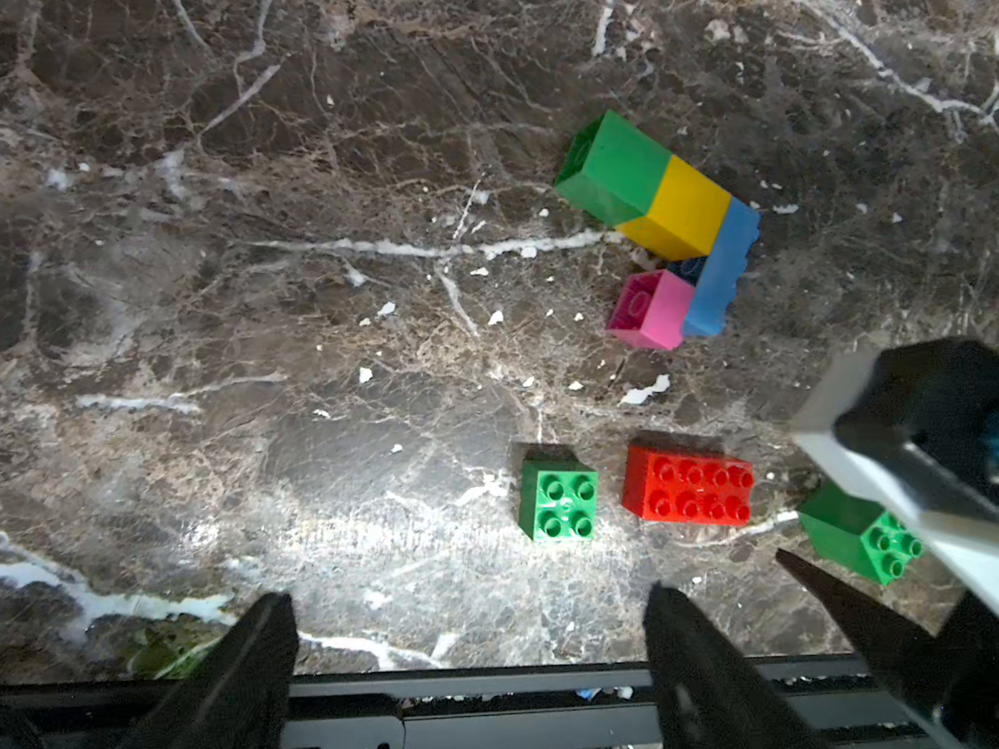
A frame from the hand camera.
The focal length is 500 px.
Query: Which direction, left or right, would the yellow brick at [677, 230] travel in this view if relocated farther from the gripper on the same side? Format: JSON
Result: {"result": "right"}
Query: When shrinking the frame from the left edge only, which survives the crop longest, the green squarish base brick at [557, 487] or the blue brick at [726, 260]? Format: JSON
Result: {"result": "the blue brick"}
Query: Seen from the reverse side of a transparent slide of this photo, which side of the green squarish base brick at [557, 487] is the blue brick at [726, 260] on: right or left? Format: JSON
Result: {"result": "left"}
